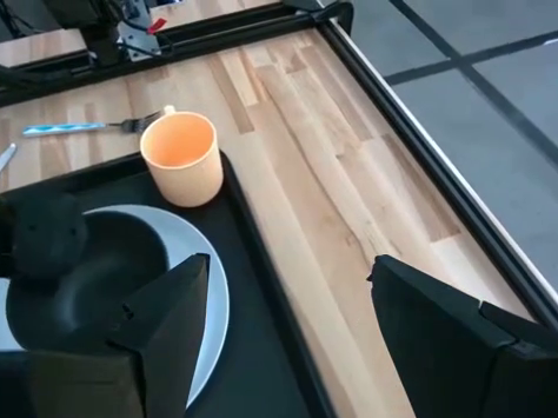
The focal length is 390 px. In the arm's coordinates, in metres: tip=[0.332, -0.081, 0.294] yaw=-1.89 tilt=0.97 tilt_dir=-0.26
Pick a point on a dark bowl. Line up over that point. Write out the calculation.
Dark bowl: at (111, 289)
Where the gripper would land: (302, 414)
Error right in the picture ≈ -0.204 m
Error up in the picture ≈ 0.122 m
Picture right, in the arm's axes = (cos(yaw), sin(yaw)) = (cos(-1.89), sin(-1.89)) = (-0.314, -0.949)
Picture up, in the arm's axes = (-sin(yaw), cos(yaw)) = (0.949, -0.314)
Move = error right * picture right + error up * picture up = -0.204 * (-0.314, -0.949) + 0.122 * (0.949, -0.314) = (0.180, 0.155) m
Target = tip + move = (0.332, -0.081) + (0.180, 0.155) = (0.512, 0.074) m
Distance to move = sqrt(0.180^2 + 0.155^2) = 0.238 m
Lined up already (within 0.02 m)? 0.238 >= 0.02, so no
